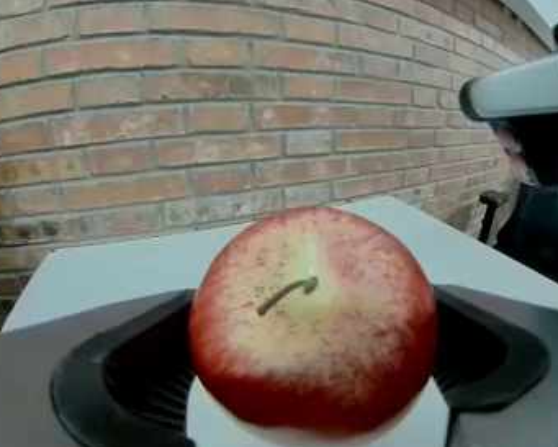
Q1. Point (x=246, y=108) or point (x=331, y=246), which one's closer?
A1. The nearer one is point (x=331, y=246).

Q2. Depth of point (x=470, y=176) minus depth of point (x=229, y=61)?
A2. Around 39.6 centimeters, I think.

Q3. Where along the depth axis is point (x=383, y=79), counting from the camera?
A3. Point (x=383, y=79) sits about 47.5 centimeters away.

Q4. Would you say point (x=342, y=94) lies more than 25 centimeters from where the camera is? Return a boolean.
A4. True

